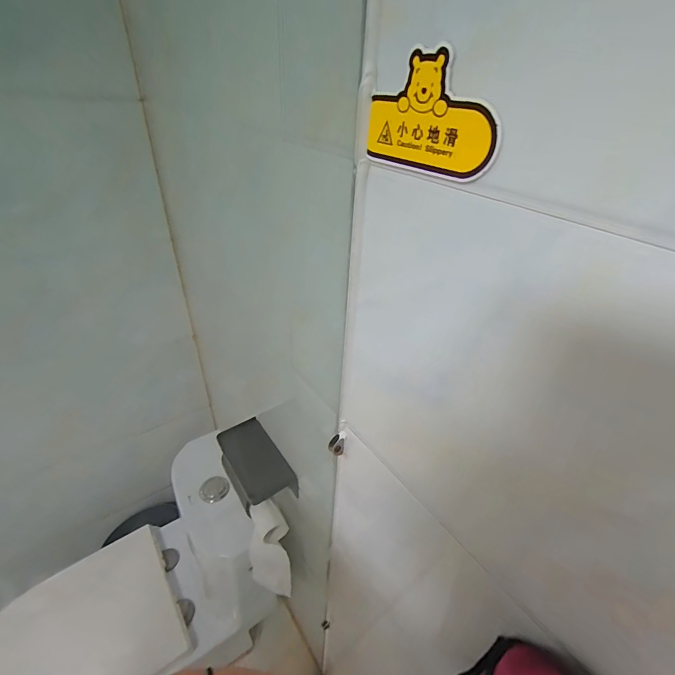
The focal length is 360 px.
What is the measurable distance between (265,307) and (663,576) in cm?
120.0

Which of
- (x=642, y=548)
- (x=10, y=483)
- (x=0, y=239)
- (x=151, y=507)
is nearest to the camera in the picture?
(x=642, y=548)

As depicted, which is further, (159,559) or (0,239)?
(159,559)

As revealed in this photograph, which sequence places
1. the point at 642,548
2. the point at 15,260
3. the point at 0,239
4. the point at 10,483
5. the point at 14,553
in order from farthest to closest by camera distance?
the point at 14,553 → the point at 10,483 → the point at 15,260 → the point at 0,239 → the point at 642,548

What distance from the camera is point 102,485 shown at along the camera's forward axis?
1.17 m

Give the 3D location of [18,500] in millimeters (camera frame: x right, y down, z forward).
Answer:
(-886, 452, 1003)

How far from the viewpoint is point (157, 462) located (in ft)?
4.18

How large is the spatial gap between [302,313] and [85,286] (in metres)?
0.81

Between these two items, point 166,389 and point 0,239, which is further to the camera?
point 166,389

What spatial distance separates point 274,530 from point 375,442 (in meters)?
0.39

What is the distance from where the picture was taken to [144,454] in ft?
4.03

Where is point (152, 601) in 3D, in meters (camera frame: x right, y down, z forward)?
(-0.495, 0.708, 0.970)

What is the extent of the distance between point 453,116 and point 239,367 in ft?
3.96

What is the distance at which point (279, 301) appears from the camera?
1.34 m

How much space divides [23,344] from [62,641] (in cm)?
76.2

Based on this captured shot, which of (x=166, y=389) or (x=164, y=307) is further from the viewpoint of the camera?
(x=166, y=389)

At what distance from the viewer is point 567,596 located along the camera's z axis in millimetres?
258

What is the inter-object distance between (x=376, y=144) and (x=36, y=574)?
158.4cm

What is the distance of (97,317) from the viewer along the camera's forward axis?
0.79 metres

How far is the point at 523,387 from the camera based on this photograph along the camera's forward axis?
11.13 inches

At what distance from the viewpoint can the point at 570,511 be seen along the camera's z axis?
242 millimetres

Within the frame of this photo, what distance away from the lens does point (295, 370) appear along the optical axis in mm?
1479

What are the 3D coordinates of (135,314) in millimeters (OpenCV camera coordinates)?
(-498, -56, 892)
